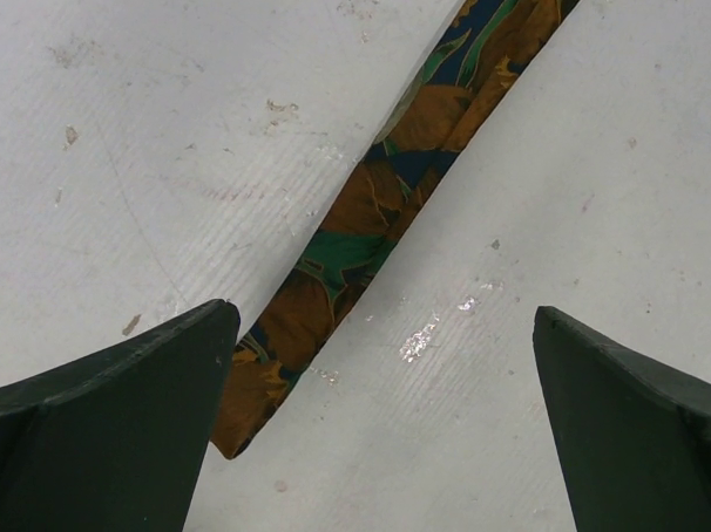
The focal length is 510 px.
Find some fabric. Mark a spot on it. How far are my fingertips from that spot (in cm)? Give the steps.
Where the fingertips would meet: at (382, 315), depth ≈ 14.9 cm
Fabric: at (517, 5), depth ≈ 25.4 cm
Ahead = object depth - fingertip depth = 25.4 - 14.9 = 10.5 cm
Right of the fingertips ≈ 6.5 cm
Down from the fingertips ≈ -14.4 cm
Total distance = √(ahead² + right² + down²) = √(10.5² + 6.5² + (-14.4)²) = 19.0 cm
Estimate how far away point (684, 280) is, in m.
0.284
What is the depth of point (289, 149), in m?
0.249
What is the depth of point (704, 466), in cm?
6.5
